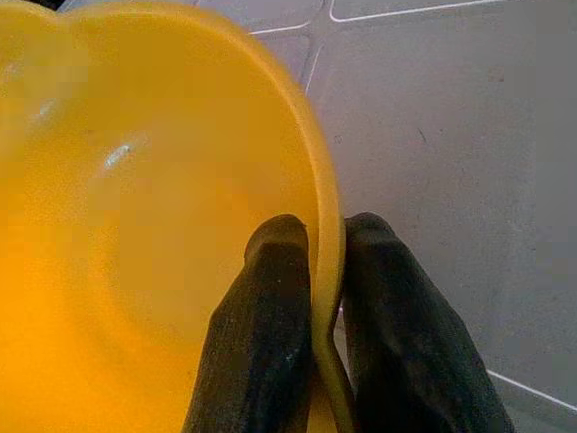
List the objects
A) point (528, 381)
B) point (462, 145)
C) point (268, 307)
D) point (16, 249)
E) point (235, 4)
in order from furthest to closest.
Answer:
1. point (235, 4)
2. point (16, 249)
3. point (462, 145)
4. point (528, 381)
5. point (268, 307)

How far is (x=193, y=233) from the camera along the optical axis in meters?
0.13

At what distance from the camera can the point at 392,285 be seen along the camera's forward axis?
0.07 meters

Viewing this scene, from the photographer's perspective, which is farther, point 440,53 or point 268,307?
point 440,53

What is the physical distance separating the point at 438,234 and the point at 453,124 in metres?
0.04

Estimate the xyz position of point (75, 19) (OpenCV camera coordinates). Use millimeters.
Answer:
(-59, -55, 109)

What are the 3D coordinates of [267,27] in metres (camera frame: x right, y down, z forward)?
(-0.010, -0.092, 0.194)

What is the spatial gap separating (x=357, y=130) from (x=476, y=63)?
0.137 ft

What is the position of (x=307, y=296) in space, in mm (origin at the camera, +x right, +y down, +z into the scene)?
(3, 13, 67)

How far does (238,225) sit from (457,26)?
99 mm

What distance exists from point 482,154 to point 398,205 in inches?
1.07

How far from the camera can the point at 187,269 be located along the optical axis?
0.13m

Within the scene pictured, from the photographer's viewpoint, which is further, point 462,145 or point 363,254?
point 462,145

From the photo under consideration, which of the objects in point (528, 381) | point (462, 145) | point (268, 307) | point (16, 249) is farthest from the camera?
point (16, 249)

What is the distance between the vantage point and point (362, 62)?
152 mm

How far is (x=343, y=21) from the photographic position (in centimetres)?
16.7

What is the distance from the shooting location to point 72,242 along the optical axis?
0.477ft

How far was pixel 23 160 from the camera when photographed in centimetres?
14.4

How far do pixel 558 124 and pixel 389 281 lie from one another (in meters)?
0.08

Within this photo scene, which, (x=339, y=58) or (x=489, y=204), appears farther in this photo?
(x=339, y=58)

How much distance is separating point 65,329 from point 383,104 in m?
0.14

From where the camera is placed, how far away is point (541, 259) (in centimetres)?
9.8

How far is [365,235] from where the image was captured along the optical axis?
0.07 m
